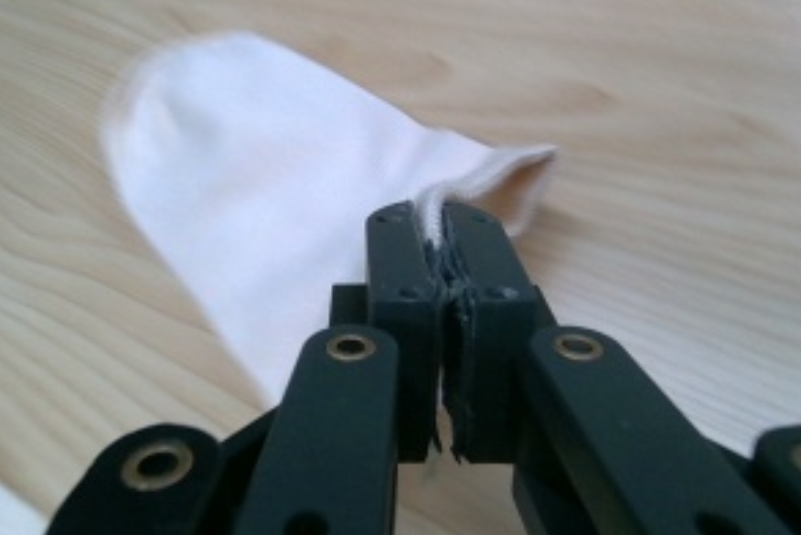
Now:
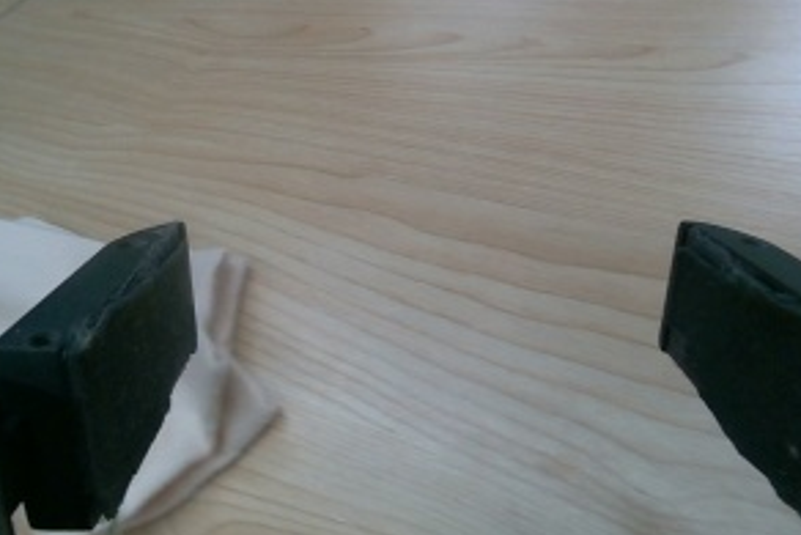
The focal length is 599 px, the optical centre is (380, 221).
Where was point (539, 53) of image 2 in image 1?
[771, 162]
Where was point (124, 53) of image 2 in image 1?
[88, 70]
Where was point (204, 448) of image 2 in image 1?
out of view
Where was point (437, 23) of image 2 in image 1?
[560, 57]
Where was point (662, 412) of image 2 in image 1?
out of view
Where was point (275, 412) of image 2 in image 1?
out of view
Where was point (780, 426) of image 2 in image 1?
on the gripper
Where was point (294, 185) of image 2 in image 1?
hidden
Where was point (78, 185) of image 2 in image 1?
[14, 332]
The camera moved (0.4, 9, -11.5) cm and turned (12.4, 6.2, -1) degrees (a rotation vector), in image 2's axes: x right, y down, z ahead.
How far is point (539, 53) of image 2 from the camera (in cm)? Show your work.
Same point in image 1: (771, 162)
Lens distortion: small
Corrected for the turn = (771, 162) rotated by (-12.4, -6.2, 1) degrees = (685, 298)
Disparity in y = 298 - 53 = 245 px
Pixels from centre = 298 - 221 = 77 px
Depth = (focal length × move down - pixels from centre × move ahead) / disparity = (599 × 9 - 77 × (-11.5)) / 245 = (5391 - (-885.5)) / 245 = 6276.5 / 245 = 25.6 cm
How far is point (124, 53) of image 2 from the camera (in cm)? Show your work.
Same point in image 1: (88, 70)
Lens distortion: small
Corrected for the turn = (88, 70) rotated by (-12.4, -6.2, 1) degrees = (16, 192)
Disparity in y = 192 - 53 = 139 px
Pixels from centre = 192 - 221 = -29 px
Depth = (focal length × move down - pixels from centre × move ahead) / disparity = (599 × 9 - (-29) × (-11.5)) / 139 = (5391 - 333.5) / 139 = 5057.5 / 139 = 36.4 cm
